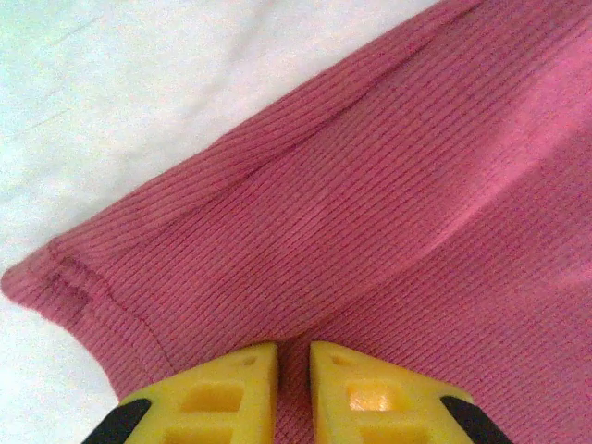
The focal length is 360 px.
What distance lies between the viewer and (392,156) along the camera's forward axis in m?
0.08

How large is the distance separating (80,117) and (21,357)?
69mm

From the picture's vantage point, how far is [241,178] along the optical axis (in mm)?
83

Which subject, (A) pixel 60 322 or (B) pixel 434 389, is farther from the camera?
(A) pixel 60 322

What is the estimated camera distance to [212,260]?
0.281 ft

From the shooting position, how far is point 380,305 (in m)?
0.09

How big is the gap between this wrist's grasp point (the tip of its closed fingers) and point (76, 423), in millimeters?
68

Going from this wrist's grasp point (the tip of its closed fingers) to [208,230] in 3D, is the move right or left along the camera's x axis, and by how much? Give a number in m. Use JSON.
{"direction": "left", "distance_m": 0.020}

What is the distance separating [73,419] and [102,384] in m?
0.02

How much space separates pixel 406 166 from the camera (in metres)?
0.08

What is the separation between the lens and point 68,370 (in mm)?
99

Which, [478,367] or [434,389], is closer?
[434,389]

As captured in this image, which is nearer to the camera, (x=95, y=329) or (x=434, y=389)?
(x=434, y=389)

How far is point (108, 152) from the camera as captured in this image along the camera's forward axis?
0.08 meters

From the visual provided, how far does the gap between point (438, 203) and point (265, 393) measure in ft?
0.17

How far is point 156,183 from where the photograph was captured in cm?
8.3

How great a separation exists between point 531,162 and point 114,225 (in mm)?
95

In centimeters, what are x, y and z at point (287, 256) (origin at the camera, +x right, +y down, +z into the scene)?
(-0.1, 0.8, 8.3)

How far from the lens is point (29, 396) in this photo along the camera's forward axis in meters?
0.10

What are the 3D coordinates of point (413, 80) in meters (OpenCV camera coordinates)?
(0.025, -0.029, 0.073)

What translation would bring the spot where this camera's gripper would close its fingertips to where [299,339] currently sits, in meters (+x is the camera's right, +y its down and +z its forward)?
(0.001, -0.007, -0.004)

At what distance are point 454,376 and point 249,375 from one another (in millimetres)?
53

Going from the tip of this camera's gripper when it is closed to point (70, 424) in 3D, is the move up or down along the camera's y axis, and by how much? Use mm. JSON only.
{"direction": "down", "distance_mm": 23}

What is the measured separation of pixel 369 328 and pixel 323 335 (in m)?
0.01

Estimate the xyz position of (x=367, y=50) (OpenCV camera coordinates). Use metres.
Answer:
(0.016, -0.035, 0.073)
